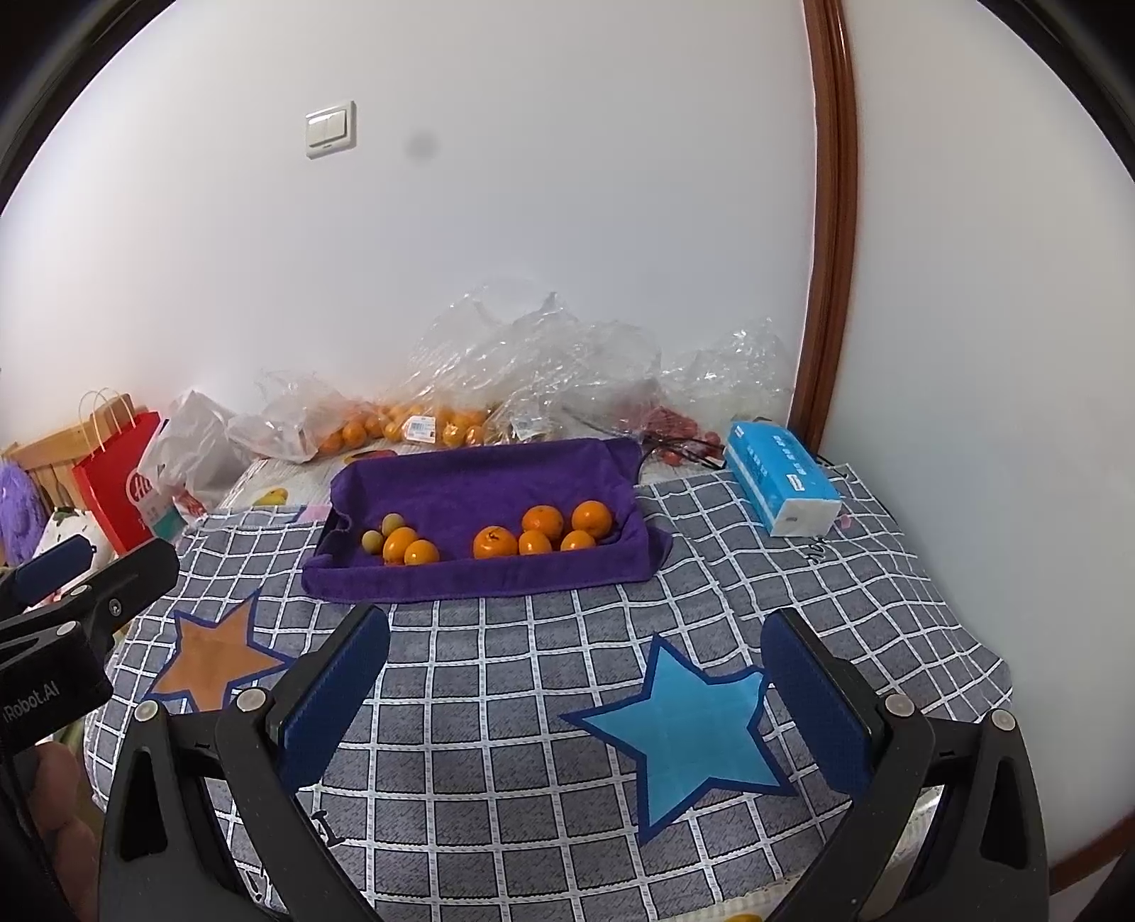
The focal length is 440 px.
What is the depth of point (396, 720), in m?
0.271
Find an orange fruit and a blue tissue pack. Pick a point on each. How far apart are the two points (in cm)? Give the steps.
Orange fruit: pixel (494, 542), depth ~ 39.4 cm
Blue tissue pack: pixel (794, 497), depth ~ 41.1 cm
Gap across the image ~ 30.2 cm
Depth gap = 41.1 - 39.4 = 1.7 cm
Total distance = sqrt(gap across the image**2 + depth gap**2) = sqrt(30.2**2 + 1.7**2) = 30.2 cm
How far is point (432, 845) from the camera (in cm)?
19.7
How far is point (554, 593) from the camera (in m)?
0.391
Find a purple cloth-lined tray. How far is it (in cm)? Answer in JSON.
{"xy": [462, 491], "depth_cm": 51.9}
